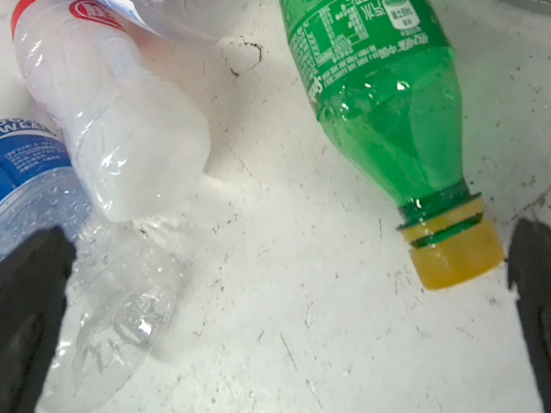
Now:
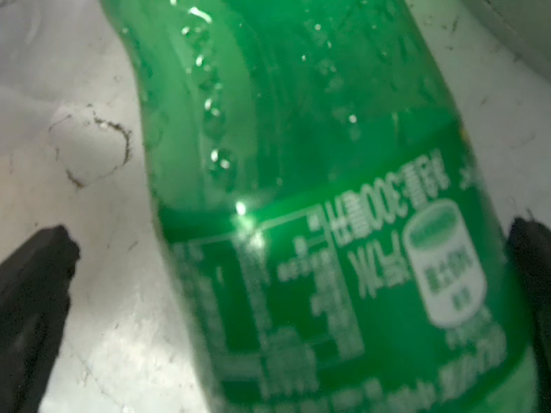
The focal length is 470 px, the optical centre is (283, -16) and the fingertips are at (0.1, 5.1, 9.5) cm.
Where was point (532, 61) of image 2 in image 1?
out of view
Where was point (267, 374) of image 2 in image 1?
[335, 54]
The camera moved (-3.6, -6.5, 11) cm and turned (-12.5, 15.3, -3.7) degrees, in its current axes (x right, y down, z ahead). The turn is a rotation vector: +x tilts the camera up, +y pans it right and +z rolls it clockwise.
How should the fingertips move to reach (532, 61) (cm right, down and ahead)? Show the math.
In image 1: out of view, so can't triangulate
Estimated depth ≈ 12.2 cm
Right of the camera = (x - centre x) * depth / focal length = (532 - 283) * 12.2 / 470 = 6.5 cm
Down from the camera = (y - centre y) * depth / focal length = (61 - (-16)) * 12.2 / 470 = 2.0 cm
From the fingertips = (right, down, depth) - fingertips = (6.5, 2.0, 12.2) - (0.1, 5.1, 9.5) = (6.4, -3.1, 2.7) cm
Between the fingers? no
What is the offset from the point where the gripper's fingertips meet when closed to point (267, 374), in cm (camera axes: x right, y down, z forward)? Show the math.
In image 1: (335, 54)
Lens distortion: small
Corrected for the turn = (335, 54) rotated by (12.5, -15.3, 3.7) degrees = (207, -50)
Parallax in y = -50 - 374 = -424 px
Pixels from centre = -50 - (-16) = -34 px
Depth = (focal length * move down - pixels from centre * move ahead) / parallax = (470 * (-6.5) - (-34) * 11) / (-424) = (-3055 - (-374)) / (-424) = -2681 / (-424) = 6.3 cm
Right of the camera ≈ -0.2 cm
Down from the camera ≈ 4.9 cm
From the fingertips = (right, down, depth) - fingertips = (-0.2, 4.9, 6.3) - (0.1, 5.1, 9.5) = (-0.3, -0.2, -3.2) cm
Between the fingers? maybe
